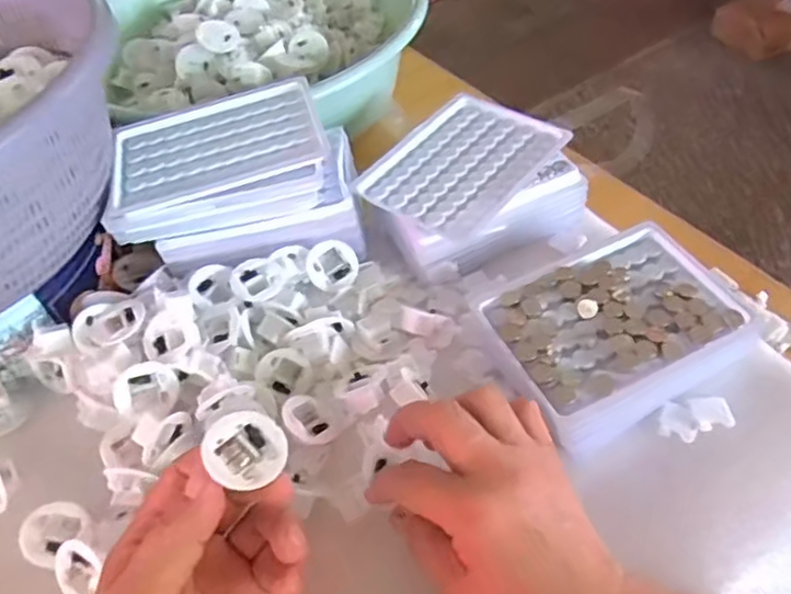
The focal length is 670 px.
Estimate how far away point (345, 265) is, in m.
0.428
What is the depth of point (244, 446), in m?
0.270
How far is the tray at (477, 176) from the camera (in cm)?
45.6
